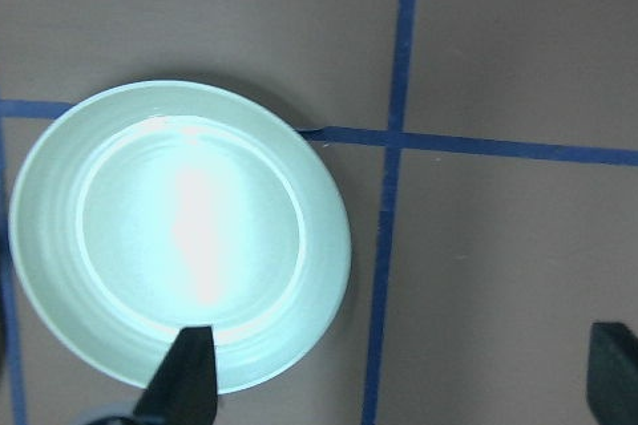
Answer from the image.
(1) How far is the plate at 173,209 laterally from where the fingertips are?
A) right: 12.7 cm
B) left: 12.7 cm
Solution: B
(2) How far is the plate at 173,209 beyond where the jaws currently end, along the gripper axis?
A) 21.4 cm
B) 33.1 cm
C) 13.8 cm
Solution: A
